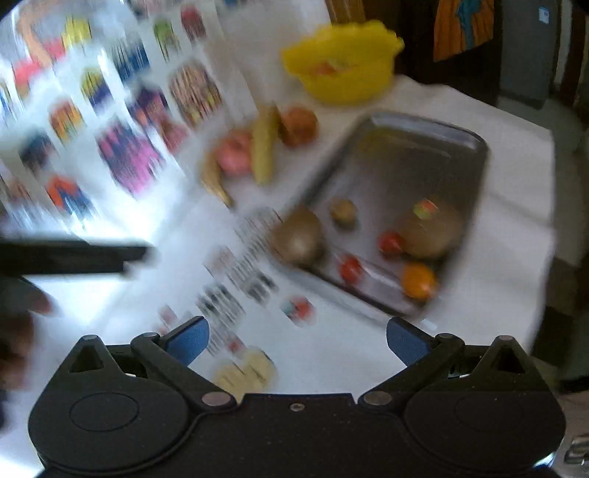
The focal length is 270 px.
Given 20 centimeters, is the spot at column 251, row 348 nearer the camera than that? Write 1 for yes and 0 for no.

0

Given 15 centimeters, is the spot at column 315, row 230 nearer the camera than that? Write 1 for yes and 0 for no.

0

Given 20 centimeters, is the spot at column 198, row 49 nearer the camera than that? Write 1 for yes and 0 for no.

0

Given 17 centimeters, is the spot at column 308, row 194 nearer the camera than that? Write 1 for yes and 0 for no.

0

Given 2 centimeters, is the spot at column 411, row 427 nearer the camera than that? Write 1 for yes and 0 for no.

0

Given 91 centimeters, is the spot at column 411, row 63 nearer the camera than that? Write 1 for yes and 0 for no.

1

